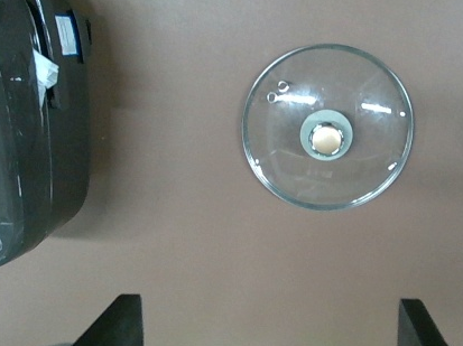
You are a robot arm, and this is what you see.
- Quick one: is the lid located at column 329, row 119 under 470 mm wide? Return a boolean.
- True
- Tell me how far into the scene the lid located at column 329, row 119 sits, measured from the camera. Measure in mm. A rough figure will do.
- About 570 mm.
